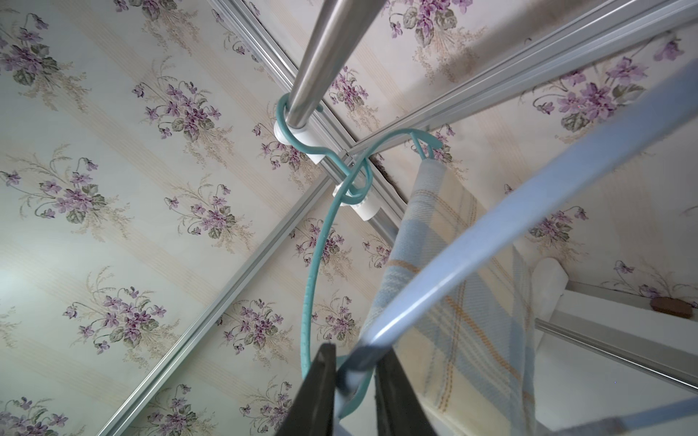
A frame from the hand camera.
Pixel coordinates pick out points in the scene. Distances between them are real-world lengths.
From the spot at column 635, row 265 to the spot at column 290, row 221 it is 58 cm.
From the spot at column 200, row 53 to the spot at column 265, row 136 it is 19 cm.
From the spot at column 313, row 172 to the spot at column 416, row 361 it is 47 cm.
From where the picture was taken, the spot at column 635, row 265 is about 35 cm away.
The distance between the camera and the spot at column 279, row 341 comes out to 58 cm.
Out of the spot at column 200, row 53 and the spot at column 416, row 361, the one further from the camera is the spot at column 200, row 53.
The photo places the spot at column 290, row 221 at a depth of 54 cm.
